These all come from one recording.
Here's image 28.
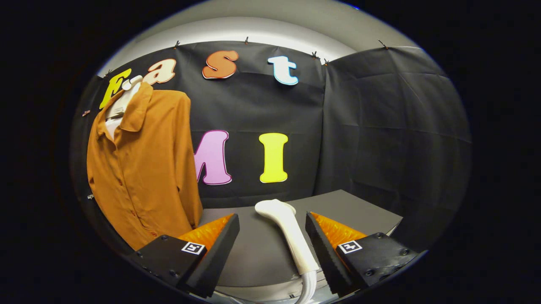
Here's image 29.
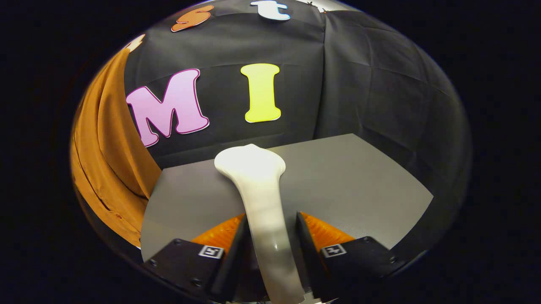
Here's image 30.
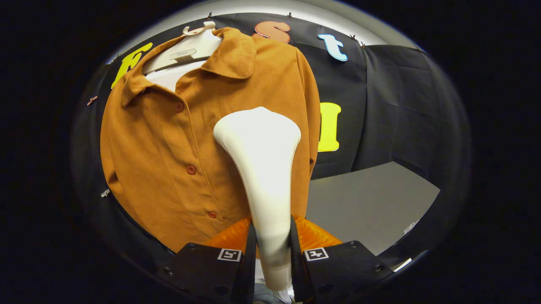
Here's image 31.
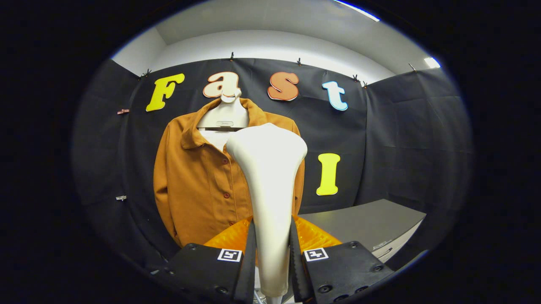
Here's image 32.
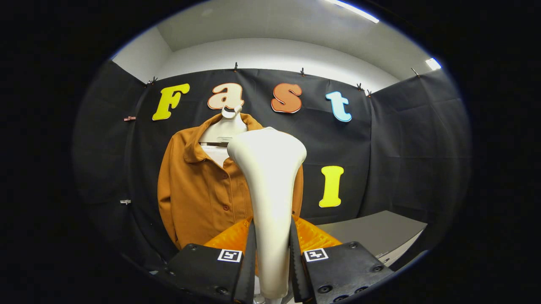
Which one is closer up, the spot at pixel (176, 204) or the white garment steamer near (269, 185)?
the white garment steamer near (269, 185)

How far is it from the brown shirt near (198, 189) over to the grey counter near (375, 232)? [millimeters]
600 millimetres

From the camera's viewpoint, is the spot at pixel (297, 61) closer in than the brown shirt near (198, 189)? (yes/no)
no

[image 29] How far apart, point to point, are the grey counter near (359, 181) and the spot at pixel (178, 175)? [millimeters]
320 millimetres

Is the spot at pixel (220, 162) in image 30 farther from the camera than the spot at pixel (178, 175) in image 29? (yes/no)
no

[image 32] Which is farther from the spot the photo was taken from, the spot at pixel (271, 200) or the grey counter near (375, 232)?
the grey counter near (375, 232)

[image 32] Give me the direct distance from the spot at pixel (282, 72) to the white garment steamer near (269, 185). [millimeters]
1028 millimetres

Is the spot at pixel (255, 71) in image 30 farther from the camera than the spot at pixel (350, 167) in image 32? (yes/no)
no

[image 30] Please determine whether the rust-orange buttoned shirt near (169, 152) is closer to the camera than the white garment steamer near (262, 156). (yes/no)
no

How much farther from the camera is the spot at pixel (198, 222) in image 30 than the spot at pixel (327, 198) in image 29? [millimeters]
29 millimetres

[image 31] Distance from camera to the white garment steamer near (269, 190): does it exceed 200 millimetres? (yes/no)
no

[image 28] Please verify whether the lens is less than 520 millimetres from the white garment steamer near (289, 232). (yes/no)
yes

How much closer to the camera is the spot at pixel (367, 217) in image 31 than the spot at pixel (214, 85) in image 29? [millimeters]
73 millimetres

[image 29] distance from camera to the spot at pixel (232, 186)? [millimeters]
197 millimetres

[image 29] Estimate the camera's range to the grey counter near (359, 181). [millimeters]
184 millimetres

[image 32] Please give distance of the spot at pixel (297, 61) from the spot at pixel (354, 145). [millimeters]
911 millimetres

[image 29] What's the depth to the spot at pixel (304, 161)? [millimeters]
235 millimetres

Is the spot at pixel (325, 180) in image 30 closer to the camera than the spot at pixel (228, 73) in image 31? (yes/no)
yes

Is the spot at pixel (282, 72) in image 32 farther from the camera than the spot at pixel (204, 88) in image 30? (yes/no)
yes

